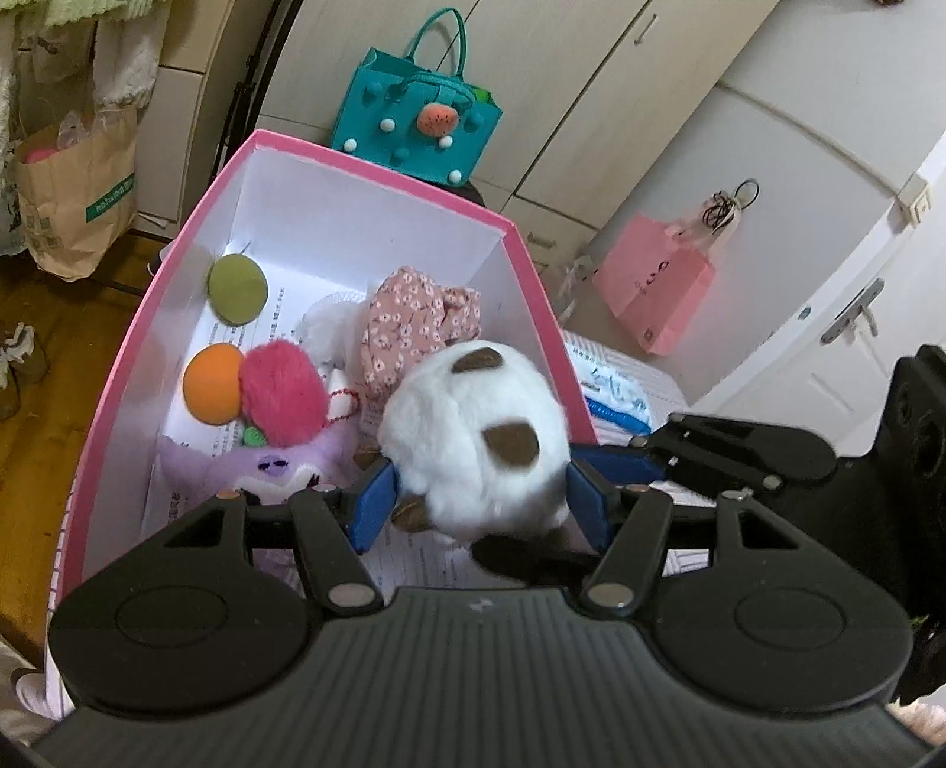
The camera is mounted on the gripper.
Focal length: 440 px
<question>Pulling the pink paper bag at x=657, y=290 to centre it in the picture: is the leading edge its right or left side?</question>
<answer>left</answer>
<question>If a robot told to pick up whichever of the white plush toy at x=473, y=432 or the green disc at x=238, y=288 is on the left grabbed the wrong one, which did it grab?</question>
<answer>the white plush toy</answer>
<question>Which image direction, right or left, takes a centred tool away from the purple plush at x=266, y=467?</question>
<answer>right</answer>
